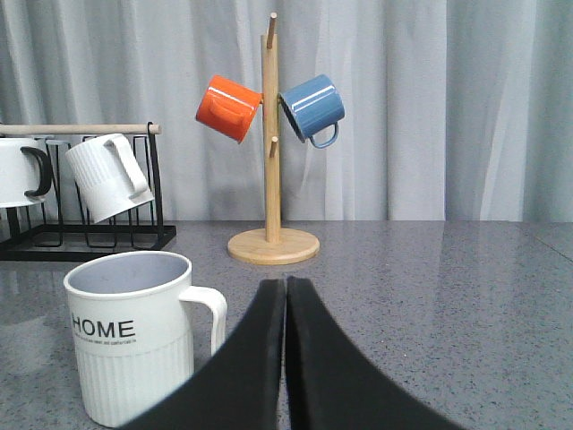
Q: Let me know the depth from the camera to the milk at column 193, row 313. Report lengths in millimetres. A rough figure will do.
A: I can't spot any milk.
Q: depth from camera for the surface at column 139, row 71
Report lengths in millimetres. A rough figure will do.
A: 746 millimetres, roughly.
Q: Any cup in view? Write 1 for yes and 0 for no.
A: 1
